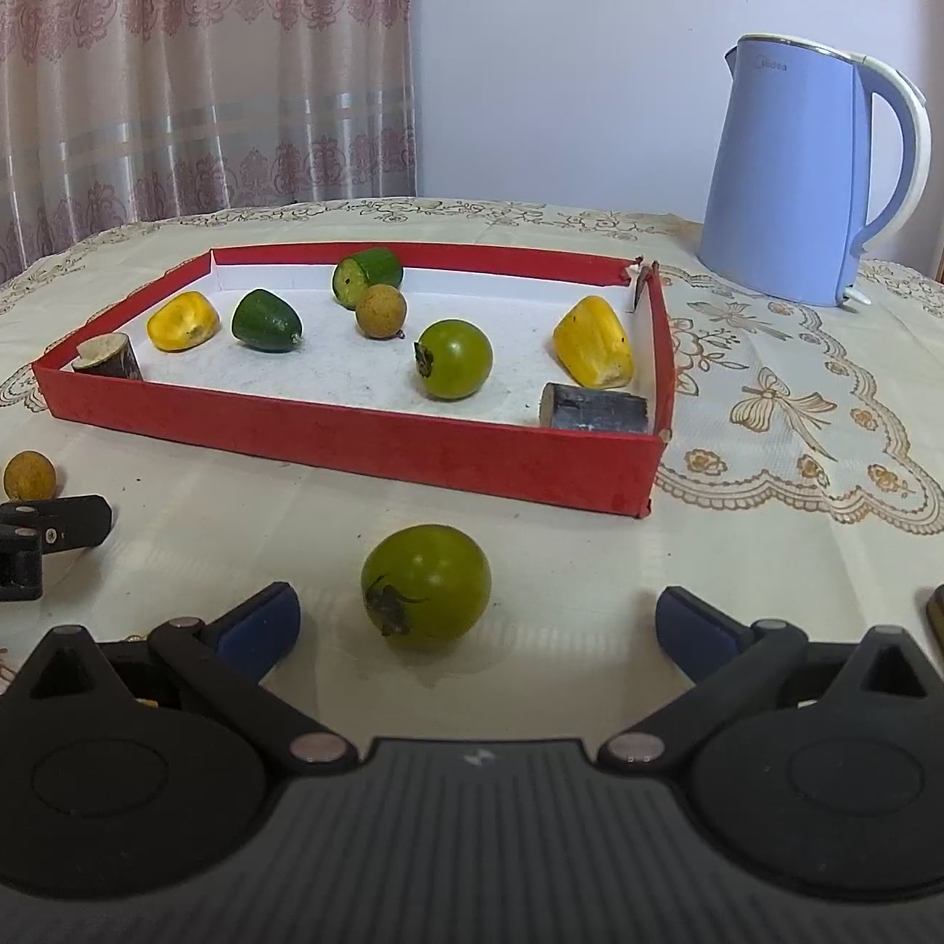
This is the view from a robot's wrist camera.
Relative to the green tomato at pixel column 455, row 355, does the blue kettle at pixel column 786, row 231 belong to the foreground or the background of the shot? the background
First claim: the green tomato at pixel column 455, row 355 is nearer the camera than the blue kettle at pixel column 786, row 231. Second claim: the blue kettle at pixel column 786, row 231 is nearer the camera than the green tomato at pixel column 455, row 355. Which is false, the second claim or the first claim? the second claim
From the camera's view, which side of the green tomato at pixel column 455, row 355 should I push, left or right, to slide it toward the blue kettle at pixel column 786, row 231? left
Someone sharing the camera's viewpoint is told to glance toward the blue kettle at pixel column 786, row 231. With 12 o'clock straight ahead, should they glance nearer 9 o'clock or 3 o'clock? 3 o'clock
